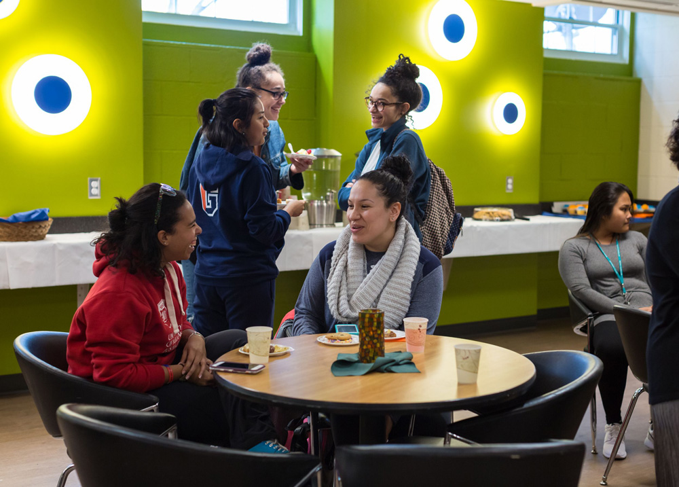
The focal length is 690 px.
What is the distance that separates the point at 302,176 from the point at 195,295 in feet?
3.99

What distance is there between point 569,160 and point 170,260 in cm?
445

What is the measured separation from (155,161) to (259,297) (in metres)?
1.85

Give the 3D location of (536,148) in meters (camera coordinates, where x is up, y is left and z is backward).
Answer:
(0.74, -1.53, -5.36)

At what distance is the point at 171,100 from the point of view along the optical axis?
4242mm

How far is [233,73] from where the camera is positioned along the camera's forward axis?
4387 millimetres

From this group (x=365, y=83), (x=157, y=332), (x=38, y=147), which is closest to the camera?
(x=157, y=332)

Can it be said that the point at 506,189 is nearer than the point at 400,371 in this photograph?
No

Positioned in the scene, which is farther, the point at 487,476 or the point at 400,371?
the point at 400,371

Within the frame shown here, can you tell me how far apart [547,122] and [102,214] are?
3.60 m

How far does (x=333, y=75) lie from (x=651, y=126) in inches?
123

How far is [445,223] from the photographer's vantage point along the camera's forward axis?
10.5ft

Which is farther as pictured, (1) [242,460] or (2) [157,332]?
(2) [157,332]

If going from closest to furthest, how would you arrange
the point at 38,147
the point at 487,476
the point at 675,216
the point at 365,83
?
the point at 487,476 < the point at 675,216 < the point at 38,147 < the point at 365,83

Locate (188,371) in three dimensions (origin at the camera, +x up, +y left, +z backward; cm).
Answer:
(-38, 45, -207)

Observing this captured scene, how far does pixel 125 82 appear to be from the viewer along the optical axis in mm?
3906

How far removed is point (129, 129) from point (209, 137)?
53.7 inches

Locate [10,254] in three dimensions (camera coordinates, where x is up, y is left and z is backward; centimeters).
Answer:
(-5, 161, -338)

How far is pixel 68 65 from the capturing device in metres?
3.75

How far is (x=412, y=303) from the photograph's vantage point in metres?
2.35

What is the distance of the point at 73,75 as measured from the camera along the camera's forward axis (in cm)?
376

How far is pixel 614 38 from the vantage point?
20.0 ft

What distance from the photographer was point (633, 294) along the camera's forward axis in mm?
3303
